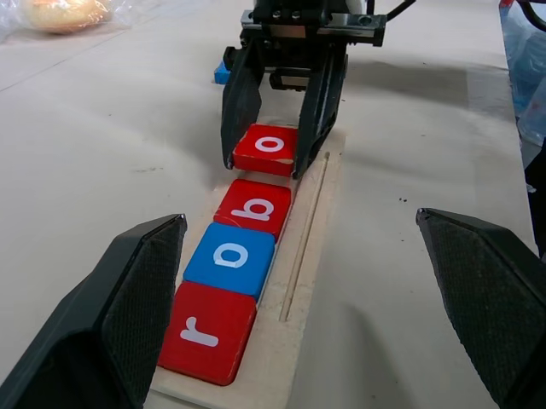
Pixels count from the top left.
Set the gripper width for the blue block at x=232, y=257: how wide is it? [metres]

approximately 0.028 meters

